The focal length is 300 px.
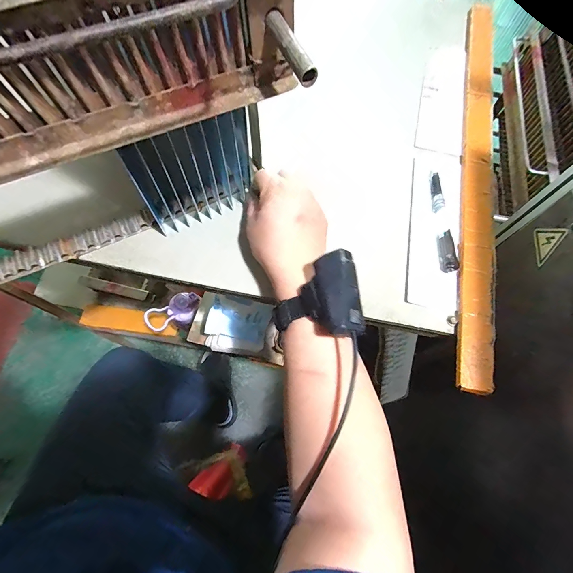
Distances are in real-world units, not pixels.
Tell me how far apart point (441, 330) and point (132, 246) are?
1.198 ft

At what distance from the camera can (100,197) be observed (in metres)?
0.395

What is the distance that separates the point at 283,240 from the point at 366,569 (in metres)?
0.252

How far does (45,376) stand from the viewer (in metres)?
1.120

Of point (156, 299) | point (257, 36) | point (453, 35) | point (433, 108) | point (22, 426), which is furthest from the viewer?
point (22, 426)

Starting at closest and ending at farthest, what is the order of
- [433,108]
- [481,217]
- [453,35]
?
[481,217]
[433,108]
[453,35]

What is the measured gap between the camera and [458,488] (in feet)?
1.538

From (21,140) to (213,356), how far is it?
3.073 ft

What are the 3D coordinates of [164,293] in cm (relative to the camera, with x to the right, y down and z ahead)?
(-31.8, 2.2, 81.1)

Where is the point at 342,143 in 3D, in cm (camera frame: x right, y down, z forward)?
(7.5, -18.7, 40.4)

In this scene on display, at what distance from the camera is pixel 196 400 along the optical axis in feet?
2.693

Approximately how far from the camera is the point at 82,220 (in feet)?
1.309

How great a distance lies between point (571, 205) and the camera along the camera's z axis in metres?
0.312

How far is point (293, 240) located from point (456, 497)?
51.2 centimetres

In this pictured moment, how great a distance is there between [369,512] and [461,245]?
28.8 cm

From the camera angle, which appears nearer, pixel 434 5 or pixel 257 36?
pixel 257 36

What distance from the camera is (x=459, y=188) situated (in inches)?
14.99

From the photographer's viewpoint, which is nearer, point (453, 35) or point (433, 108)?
point (433, 108)

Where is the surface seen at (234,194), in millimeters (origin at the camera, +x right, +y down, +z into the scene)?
(-64, -113, 387)

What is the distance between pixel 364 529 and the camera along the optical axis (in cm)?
18.8

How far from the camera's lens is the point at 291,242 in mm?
290

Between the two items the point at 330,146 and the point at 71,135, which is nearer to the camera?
the point at 71,135

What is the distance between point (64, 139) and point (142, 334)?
0.686m
